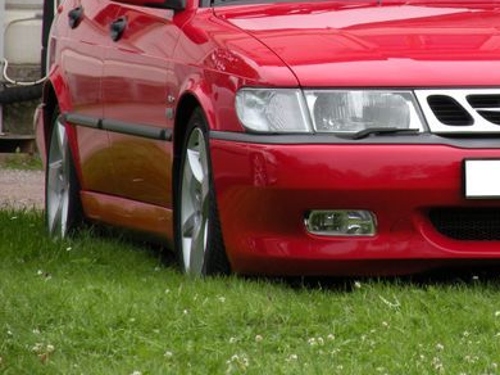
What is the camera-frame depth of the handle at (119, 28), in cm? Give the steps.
Edges: (118, 17), (118, 40)
True size across the line of sight ~ 7.5 cm
Size in pixels = 40 - 17 = 23 px
Focal length ~ 5790 px
Distance = focal length * true size / size in pixels = 5790 * 7.5 / 23 = 1888.0 cm
